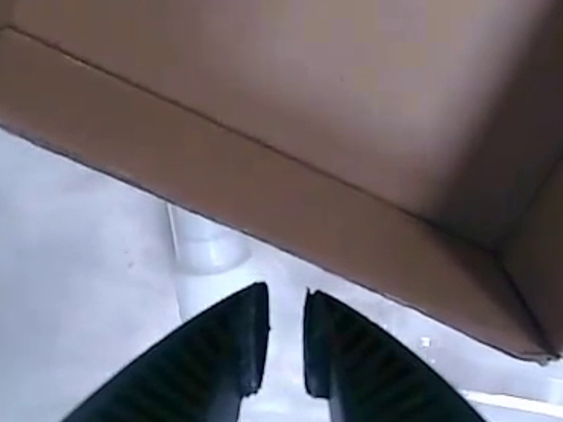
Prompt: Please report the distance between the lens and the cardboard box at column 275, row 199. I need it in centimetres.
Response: That's 15.7 cm.

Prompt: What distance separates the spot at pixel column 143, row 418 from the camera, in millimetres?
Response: 101 mm from the camera.

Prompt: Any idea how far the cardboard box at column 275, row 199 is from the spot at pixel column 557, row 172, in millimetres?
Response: It's about 76 mm.

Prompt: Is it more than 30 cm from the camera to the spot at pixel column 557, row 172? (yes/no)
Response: No.

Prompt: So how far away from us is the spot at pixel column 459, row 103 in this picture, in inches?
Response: The depth is 6.9 in.

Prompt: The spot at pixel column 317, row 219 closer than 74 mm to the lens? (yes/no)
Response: No.

